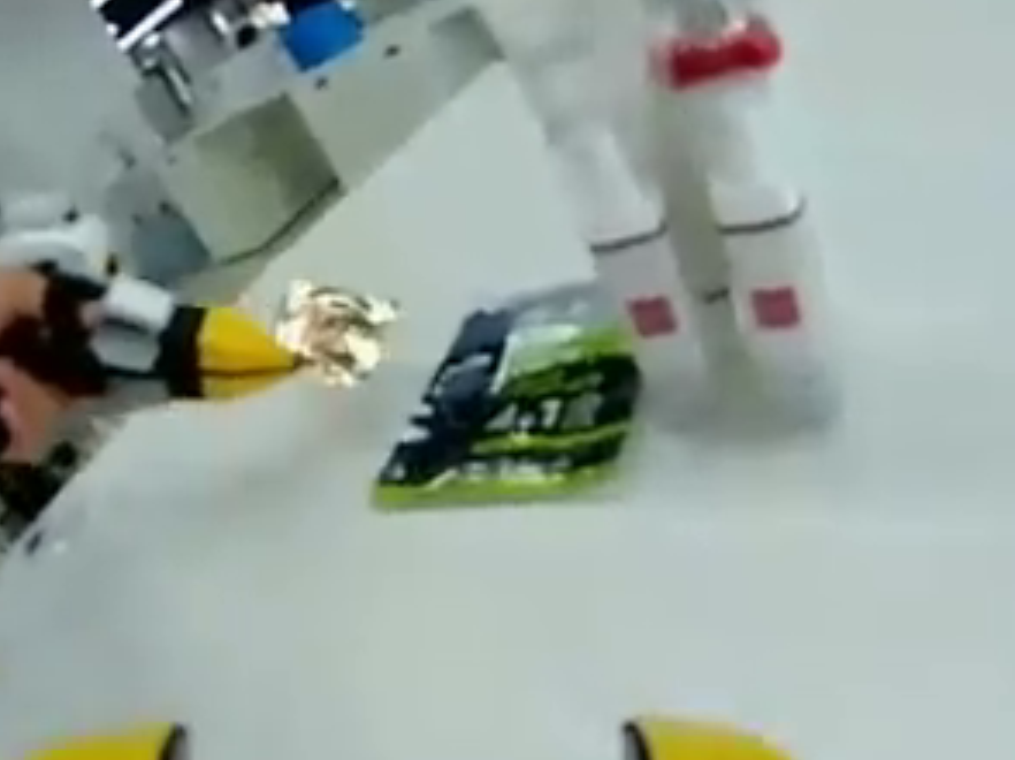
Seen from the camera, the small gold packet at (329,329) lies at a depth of 36.0 cm.
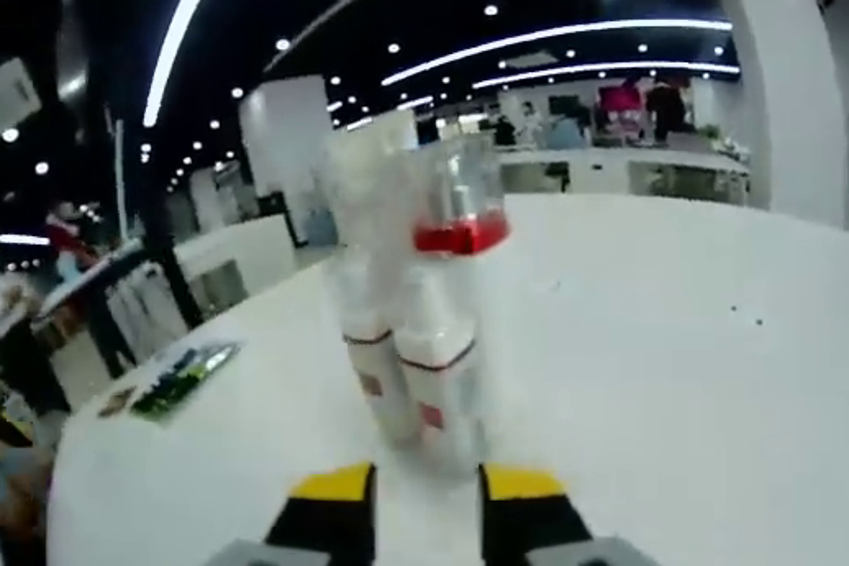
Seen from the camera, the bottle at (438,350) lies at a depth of 13.6 cm.
